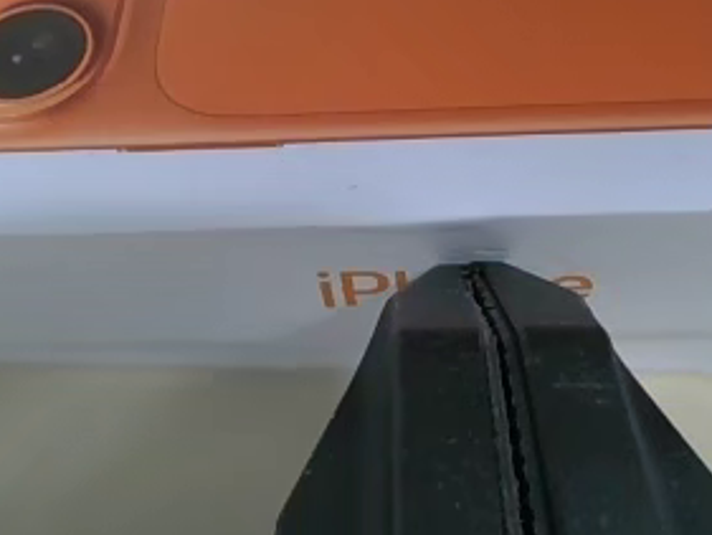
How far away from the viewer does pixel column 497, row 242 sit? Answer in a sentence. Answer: The estimated depth of pixel column 497, row 242 from the camera is 9.5cm.
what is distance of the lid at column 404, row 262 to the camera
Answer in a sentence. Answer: The z-distance from the camera to the lid at column 404, row 262 is 9.9cm.
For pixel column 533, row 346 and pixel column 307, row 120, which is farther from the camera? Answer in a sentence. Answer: Of pixel column 533, row 346 and pixel column 307, row 120, the more distant from the viewpoint is pixel column 307, row 120.
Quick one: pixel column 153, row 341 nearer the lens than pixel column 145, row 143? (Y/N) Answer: N
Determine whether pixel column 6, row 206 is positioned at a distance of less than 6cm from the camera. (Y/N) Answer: N
